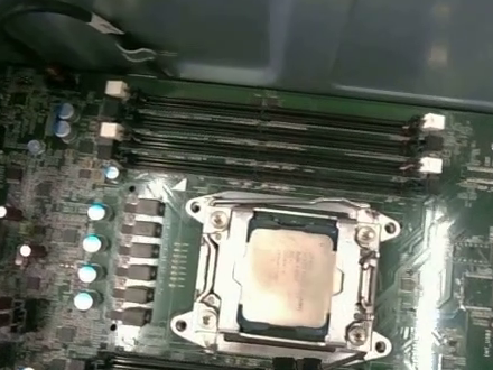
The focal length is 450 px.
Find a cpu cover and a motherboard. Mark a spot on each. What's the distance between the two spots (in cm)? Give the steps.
Cpu cover: pixel (364, 268), depth: about 20.7 cm
Motherboard: pixel (484, 268), depth: about 21.3 cm
Offset across the image: about 5.9 cm
Depth offset = 21.3 - 20.7 = 0.6 cm
Total distance = sqrt(offset across the image^2 + depth offset^2) = sqrt(5.9^2 + 0.6^2) = 5.9 cm
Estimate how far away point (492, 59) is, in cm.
17.4
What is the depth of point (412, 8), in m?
0.145
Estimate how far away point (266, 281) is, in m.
0.204
